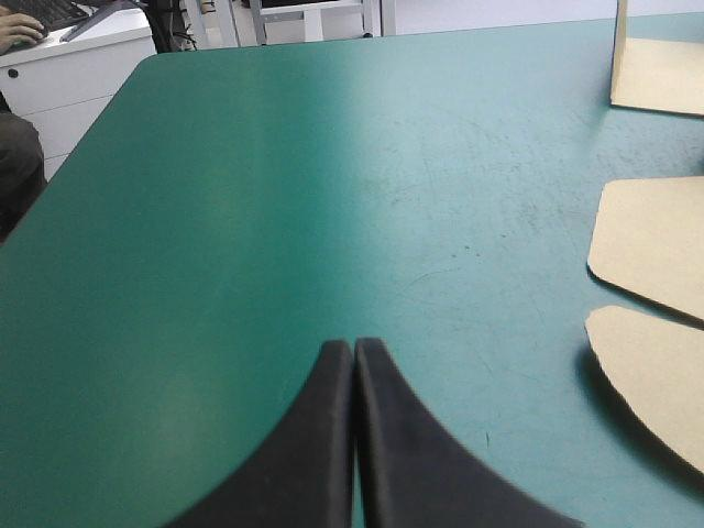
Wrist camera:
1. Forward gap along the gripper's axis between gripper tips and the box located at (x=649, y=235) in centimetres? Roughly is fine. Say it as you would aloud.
twenty-six centimetres
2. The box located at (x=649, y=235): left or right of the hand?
right
